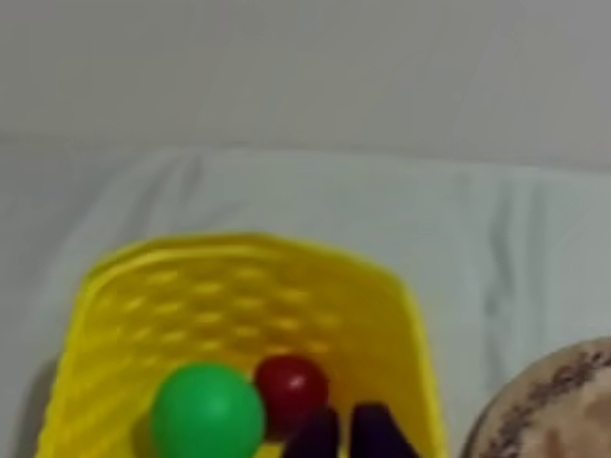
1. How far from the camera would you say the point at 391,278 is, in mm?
~407mm
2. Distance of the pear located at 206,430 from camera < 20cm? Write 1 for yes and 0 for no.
0
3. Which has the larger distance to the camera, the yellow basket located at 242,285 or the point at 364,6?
The point at 364,6
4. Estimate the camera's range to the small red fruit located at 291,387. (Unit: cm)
~43.1cm
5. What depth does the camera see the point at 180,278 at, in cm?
~43.8cm
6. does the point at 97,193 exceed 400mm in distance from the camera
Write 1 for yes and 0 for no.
1
